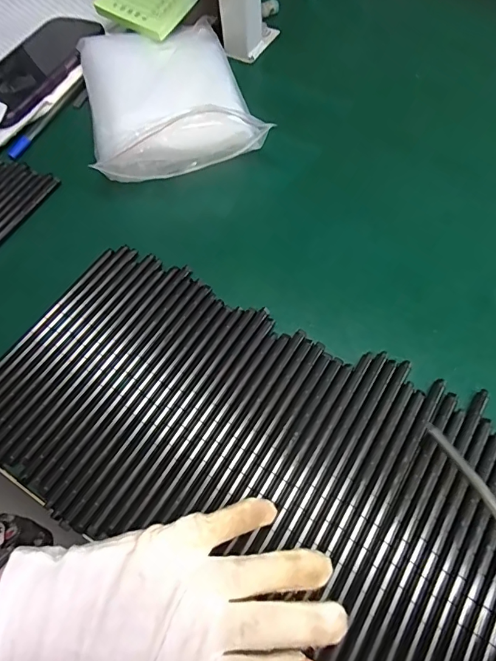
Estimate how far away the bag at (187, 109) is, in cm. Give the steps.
Endpoints: (94, 153), (273, 124)
True size: about 17.0 cm
Apparent size = sqrt((273 - 94)^2 + (153 - 124)^2) = 181 px
Focal length: about 440 px
Distance = focal length * true size / apparent size = 440 * 17.0 / 181 = 41.3 cm
